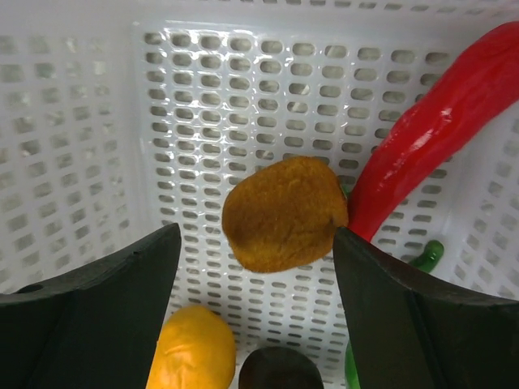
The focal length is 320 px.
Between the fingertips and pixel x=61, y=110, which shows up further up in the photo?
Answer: Pixel x=61, y=110
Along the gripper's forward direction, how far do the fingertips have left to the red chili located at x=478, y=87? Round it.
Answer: Around 0.03 m
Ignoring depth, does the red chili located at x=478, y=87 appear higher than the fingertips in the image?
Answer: Yes
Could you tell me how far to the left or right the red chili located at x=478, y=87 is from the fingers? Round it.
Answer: 0.09 m to the right
